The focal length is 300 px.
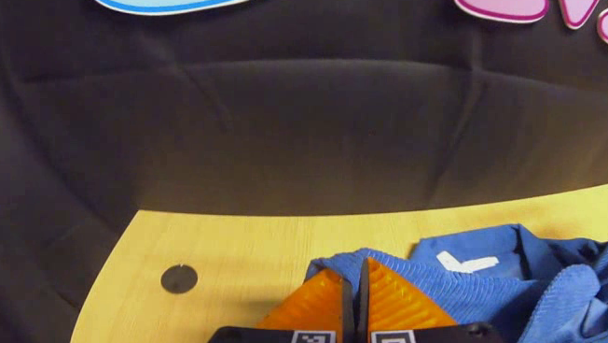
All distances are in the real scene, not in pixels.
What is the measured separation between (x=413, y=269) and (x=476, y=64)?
251mm

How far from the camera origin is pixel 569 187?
0.379 meters

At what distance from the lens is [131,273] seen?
0.357 meters

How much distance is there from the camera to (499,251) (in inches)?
12.93

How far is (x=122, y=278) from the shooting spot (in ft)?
1.135

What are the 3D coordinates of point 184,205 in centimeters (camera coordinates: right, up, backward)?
(-19.4, -6.3, -45.1)

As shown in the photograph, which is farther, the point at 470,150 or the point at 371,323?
the point at 470,150

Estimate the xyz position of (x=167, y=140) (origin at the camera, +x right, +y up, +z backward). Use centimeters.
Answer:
(-18.1, 4.2, -36.0)

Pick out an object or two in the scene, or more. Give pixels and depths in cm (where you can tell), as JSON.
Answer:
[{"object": "garment", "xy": [503, 283]}, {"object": "wooden desk", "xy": [223, 255], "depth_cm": 38.9}]

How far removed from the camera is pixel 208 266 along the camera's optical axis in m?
0.371

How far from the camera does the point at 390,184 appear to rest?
39.4 cm

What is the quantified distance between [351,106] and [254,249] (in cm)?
25.0

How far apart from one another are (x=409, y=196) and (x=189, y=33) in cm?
37.2

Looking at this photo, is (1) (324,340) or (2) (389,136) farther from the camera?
(2) (389,136)

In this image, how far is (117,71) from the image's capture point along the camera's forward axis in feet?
0.957

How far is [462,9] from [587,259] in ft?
1.393

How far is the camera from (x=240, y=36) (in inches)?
10.47

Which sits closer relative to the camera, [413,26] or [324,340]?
[324,340]
